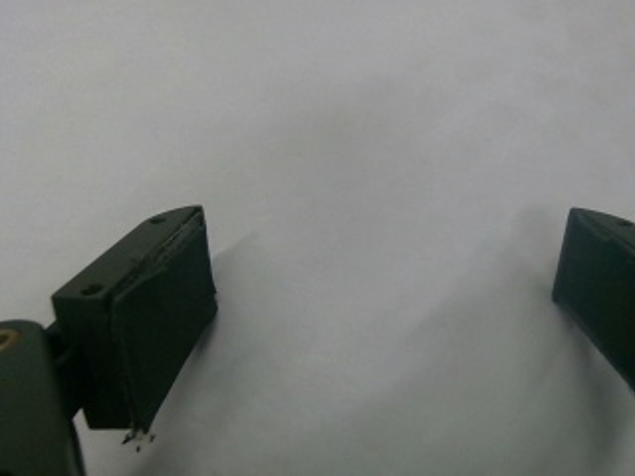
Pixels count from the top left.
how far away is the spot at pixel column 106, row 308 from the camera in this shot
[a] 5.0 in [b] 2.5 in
b
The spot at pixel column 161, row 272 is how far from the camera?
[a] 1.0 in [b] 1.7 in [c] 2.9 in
c
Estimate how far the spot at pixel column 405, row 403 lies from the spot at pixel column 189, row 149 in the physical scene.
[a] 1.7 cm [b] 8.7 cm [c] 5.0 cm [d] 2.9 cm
b
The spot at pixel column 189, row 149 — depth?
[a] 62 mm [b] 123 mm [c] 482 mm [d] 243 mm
b
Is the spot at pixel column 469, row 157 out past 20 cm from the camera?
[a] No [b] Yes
a
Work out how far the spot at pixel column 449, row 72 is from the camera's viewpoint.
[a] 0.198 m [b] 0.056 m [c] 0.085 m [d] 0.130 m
d
